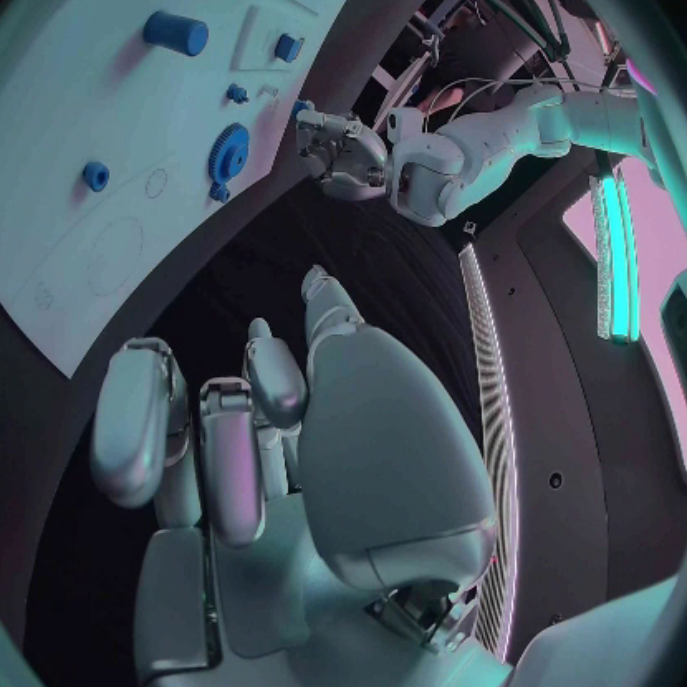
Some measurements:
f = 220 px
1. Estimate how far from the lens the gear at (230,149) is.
About 18.8 cm
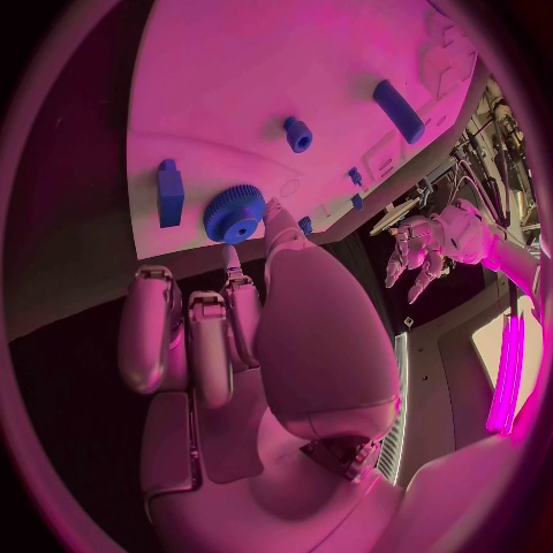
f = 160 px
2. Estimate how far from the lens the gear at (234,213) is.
About 11.9 cm
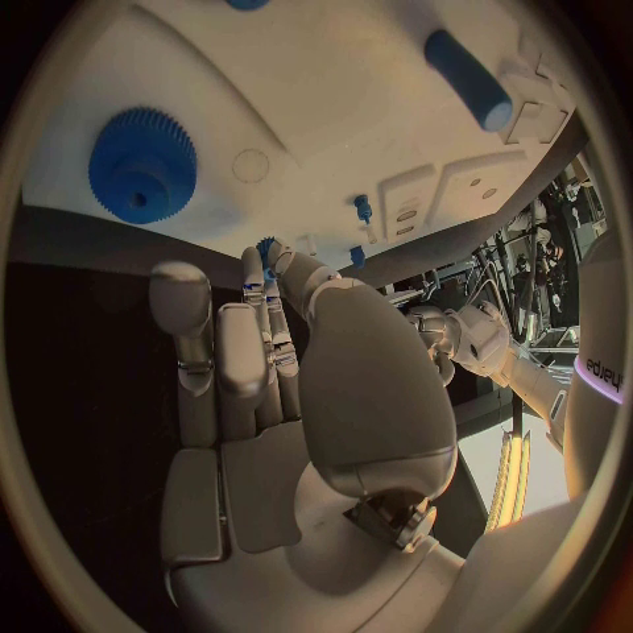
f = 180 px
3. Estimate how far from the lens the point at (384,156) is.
About 10.3 cm
